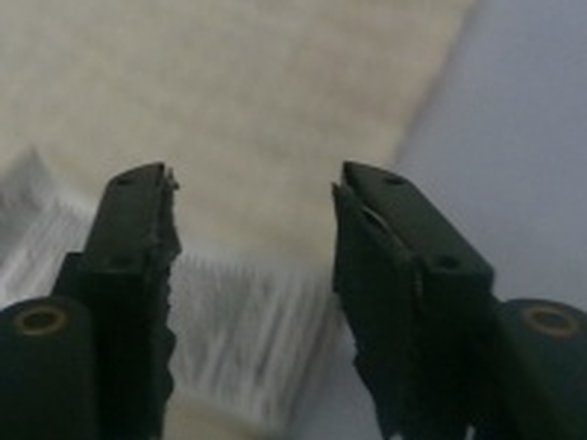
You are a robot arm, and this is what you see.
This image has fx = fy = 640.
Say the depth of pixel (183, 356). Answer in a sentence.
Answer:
That's 13.0 cm.
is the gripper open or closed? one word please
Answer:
open
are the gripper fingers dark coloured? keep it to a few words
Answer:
yes, they are
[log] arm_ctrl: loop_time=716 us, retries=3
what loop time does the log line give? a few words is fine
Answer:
716 us
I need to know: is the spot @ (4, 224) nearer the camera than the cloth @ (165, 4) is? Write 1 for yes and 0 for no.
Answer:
1
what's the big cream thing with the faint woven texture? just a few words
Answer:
a piece of cloth
